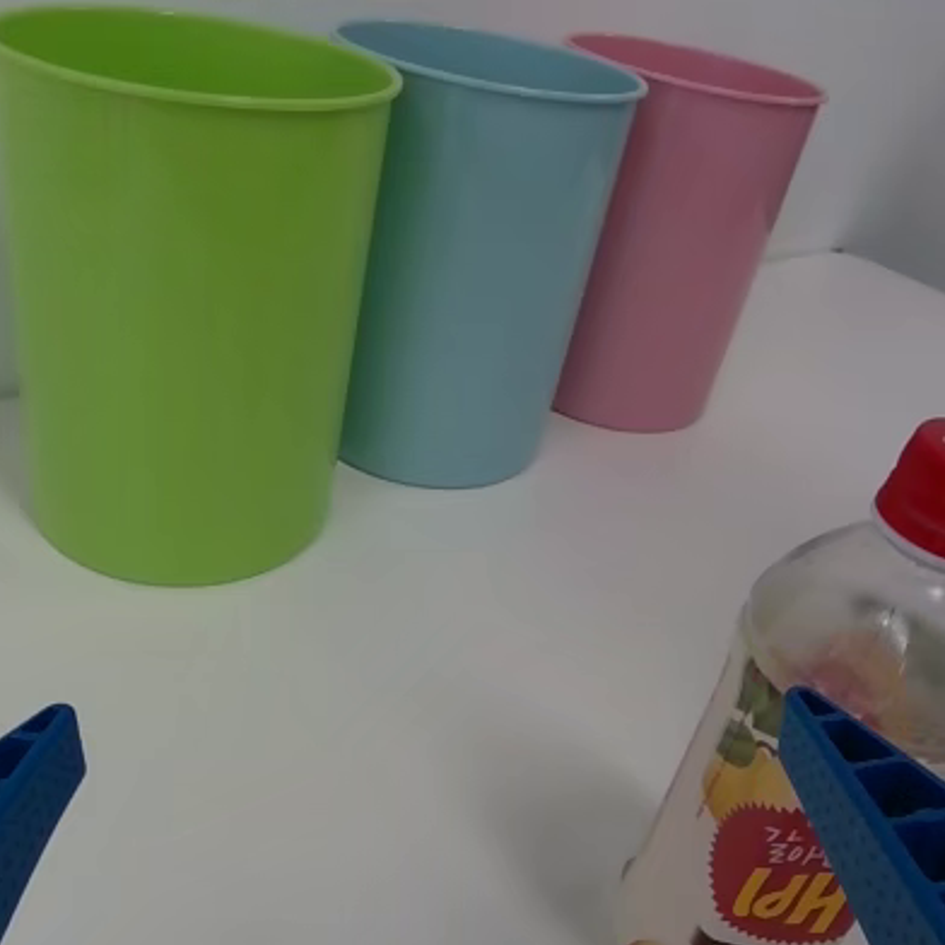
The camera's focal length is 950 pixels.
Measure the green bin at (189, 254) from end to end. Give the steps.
Real size ≈ 26.6 cm
Edges: (127, 577), (197, 17)
Size in the image = √((197 − 127)² + (577 − 17)²) = 564 px
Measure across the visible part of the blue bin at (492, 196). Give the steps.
Real size ≈ 26.1 cm
Edges: (491, 34), (491, 480)
Size in the image = 480 − 34 = 446 px
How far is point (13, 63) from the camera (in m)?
0.328
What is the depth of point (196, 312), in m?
0.366
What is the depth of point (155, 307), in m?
0.363
